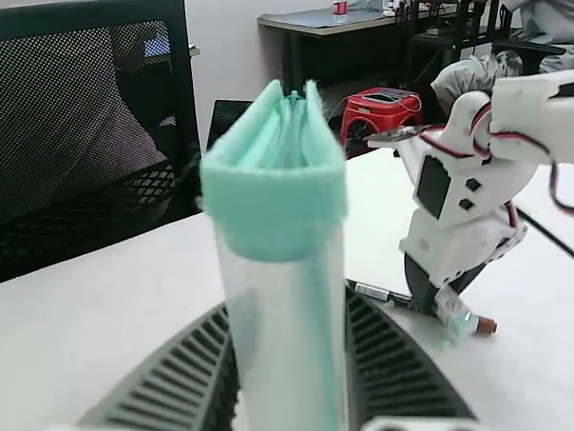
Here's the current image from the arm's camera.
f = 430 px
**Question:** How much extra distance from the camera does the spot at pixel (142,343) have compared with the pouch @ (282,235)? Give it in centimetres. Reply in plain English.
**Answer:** 23.0 cm, approximately.

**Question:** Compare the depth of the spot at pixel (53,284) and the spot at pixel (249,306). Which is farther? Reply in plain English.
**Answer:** The spot at pixel (53,284) sits farther back.

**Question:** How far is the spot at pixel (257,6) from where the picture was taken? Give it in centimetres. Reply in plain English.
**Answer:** The spot at pixel (257,6) sits about 209.8 cm away.

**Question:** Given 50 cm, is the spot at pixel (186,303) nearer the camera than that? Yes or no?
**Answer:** Yes

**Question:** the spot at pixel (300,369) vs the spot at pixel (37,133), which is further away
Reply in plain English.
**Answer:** It would be the spot at pixel (37,133).

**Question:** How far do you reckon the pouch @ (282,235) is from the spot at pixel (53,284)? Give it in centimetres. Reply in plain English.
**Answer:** Looks like 35.9 cm.

